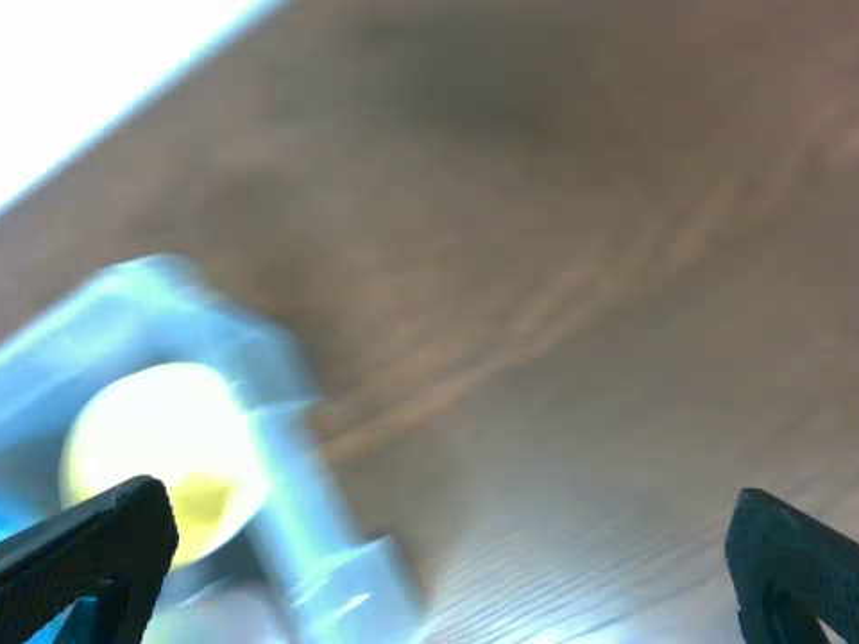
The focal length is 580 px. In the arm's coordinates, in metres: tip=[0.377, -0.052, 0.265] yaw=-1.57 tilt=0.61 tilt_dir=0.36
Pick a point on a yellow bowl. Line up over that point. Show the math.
Yellow bowl: pixel (163, 423)
Spot straight below the gripper: (550, 434)
Error right in the picture: about -0.230 m
Error up in the picture: about 0.007 m
Picture right, in the arm's axes = (cos(yaw), sin(yaw)) = (cos(-1.57), sin(-1.57)) = (0.001, -1.000)
Picture up, in the arm's axes = (-sin(yaw), cos(yaw)) = (1.000, 0.001)
Move = error right * picture right + error up * picture up = -0.230 * (0.001, -1.000) + 0.007 * (1.000, 0.001) = (0.007, 0.230) m
Goal = tip + move = (0.377, -0.052) + (0.007, 0.230) = (0.384, 0.178) m
Length of the move = sqrt(0.007^2 + 0.230^2) = 0.230 m
Lined up before moving (within 0.02 m)? 0.230 >= 0.02, so no
